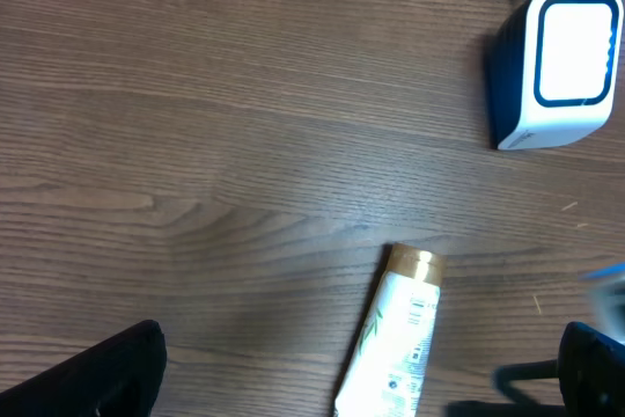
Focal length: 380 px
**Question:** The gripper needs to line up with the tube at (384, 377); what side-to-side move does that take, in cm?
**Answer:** right by 2

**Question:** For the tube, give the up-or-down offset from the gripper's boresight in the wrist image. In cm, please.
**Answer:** down by 18

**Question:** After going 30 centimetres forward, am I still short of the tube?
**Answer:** No

